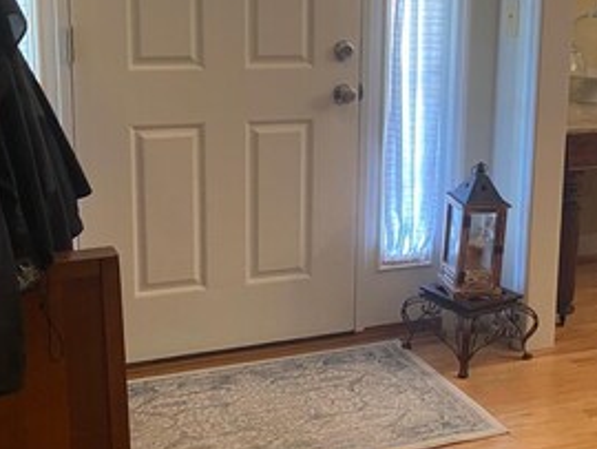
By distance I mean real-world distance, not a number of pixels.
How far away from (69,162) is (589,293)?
258 centimetres

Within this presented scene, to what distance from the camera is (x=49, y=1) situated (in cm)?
325

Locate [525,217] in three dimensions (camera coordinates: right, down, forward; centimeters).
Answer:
(79, -2, 370)

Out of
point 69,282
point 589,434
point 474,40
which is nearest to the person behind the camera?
point 69,282

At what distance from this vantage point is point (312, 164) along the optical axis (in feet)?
12.0

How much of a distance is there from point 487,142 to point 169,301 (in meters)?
1.26

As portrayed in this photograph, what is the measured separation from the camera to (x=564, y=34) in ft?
11.7

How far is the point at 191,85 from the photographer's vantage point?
137 inches

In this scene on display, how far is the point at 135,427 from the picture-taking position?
10.5ft

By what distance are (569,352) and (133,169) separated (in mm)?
1653

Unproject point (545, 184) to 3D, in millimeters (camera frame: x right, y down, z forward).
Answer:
(859, -138, 3673)

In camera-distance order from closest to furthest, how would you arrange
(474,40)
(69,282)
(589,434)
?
(69,282) < (589,434) < (474,40)

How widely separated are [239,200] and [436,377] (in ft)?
2.89

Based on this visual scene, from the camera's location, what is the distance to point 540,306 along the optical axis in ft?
12.4

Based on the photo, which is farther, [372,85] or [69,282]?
[372,85]

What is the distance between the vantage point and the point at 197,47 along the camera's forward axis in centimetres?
345

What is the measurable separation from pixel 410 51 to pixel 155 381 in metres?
1.40

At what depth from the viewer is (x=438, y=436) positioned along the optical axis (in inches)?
123

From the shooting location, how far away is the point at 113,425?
8.48 feet

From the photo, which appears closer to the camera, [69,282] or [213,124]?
[69,282]

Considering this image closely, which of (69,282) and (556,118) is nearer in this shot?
(69,282)

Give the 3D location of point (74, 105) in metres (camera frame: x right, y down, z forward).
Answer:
(-0.68, -0.37, 3.36)

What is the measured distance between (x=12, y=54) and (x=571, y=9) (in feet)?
6.54
